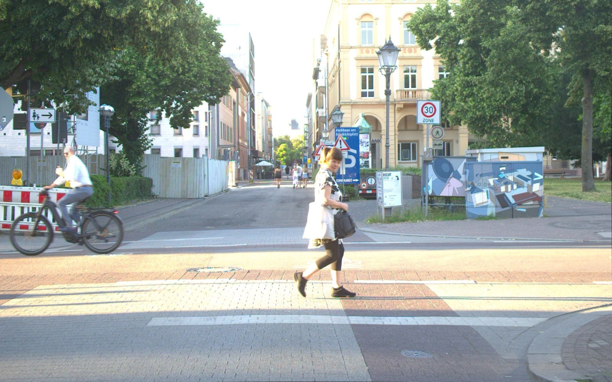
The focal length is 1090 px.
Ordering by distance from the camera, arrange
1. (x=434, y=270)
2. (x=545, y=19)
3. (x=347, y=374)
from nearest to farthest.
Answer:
1. (x=347, y=374)
2. (x=434, y=270)
3. (x=545, y=19)

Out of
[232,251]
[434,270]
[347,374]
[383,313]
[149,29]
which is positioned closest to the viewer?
[347,374]

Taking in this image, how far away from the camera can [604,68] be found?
37.1 metres

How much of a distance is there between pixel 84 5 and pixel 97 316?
15001 millimetres

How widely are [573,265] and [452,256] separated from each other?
6.32 feet

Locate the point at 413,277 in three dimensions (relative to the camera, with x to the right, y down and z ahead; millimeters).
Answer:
(1432, 1176, 14291)

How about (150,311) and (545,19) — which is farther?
(545,19)

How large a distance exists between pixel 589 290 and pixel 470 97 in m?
47.6

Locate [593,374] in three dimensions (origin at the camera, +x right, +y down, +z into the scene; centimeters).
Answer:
(210, 135, 794)

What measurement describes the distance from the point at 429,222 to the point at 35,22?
10496 millimetres

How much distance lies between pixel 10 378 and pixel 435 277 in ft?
24.1

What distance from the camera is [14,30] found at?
2763 cm

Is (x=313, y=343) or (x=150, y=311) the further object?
(x=150, y=311)

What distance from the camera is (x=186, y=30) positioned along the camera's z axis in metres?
26.6

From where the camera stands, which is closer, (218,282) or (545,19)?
(218,282)

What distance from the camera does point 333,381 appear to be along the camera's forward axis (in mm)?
7769

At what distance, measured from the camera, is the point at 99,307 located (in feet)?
38.8

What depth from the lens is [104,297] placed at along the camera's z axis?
12545mm

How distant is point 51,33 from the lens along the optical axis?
25.4m

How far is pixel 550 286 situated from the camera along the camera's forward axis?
1341 cm

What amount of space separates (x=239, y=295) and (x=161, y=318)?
1719 millimetres

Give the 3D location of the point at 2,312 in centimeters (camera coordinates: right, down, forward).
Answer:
(-323, 133, 1166)

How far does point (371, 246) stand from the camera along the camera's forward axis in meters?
19.2
